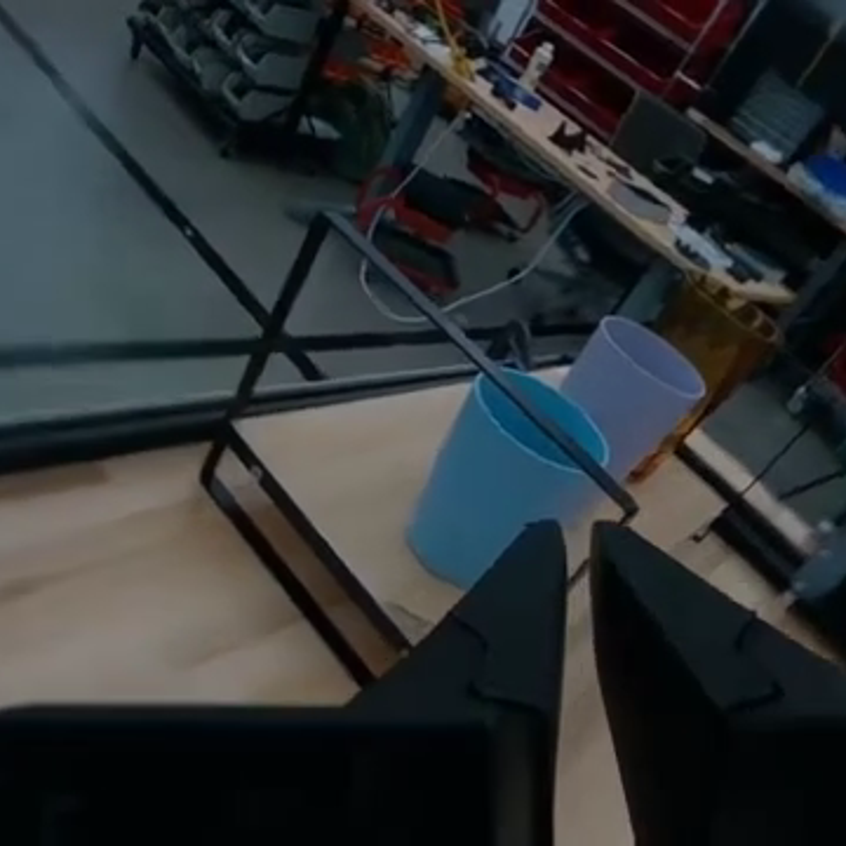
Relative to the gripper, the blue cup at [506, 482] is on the left.
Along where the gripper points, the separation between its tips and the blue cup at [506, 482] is 23.6 cm.
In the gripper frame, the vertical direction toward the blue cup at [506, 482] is down.
